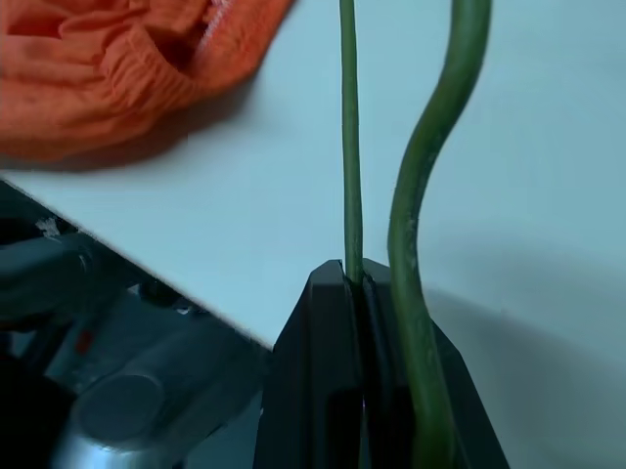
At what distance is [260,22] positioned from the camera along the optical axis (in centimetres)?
20.0

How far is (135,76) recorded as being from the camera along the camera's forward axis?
0.548 feet

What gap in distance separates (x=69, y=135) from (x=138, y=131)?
0.033 metres

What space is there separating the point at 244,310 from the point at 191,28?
0.493 feet

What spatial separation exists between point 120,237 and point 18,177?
0.271 ft

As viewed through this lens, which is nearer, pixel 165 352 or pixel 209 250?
pixel 209 250

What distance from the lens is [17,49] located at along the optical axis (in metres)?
0.191

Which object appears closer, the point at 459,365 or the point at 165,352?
the point at 459,365

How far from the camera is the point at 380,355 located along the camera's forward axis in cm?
6.4

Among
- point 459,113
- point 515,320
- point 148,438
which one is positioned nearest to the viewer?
point 459,113

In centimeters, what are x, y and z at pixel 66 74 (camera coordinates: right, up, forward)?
(-11.5, 7.6, 18.1)

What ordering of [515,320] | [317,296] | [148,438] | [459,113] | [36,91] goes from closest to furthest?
[459,113] < [317,296] < [515,320] < [36,91] < [148,438]

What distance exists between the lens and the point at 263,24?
7.88 inches

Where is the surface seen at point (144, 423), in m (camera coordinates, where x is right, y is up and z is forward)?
(-0.123, -0.142, 0.287)

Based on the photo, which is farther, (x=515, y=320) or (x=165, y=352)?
(x=165, y=352)

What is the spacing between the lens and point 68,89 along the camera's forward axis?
182 mm

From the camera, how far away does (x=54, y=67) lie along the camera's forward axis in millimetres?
183

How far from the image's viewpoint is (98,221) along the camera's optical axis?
19.7 cm

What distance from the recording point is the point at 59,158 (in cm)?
20.4

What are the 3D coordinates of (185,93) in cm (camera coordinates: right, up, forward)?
(-5.7, 6.6, 17.9)

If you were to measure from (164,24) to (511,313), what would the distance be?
204 millimetres

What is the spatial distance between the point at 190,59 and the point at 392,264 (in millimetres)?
181

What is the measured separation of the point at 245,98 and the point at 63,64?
8.7 cm
